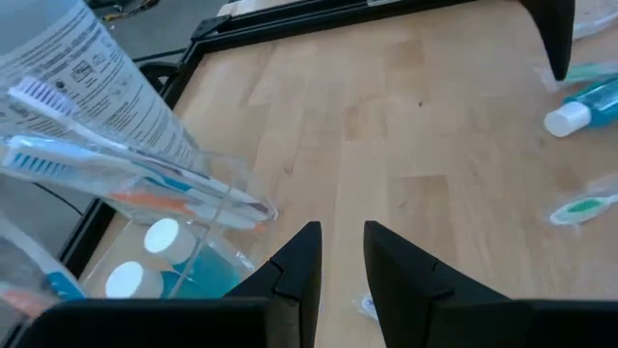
To center on the white cap at pixel (567,119), the arm must translate right.
For the arm to point straight at the blue-bristled toothbrush at pixel (33,92), its up/down shift in the gripper's own frame is 4cm up.
To be in line with the blue-bristled toothbrush at pixel (33,92), the fingertips should slide 17cm left.
The fingertips would come level with the blue-bristled toothbrush at pixel (33,92) after a forward move of 9cm.
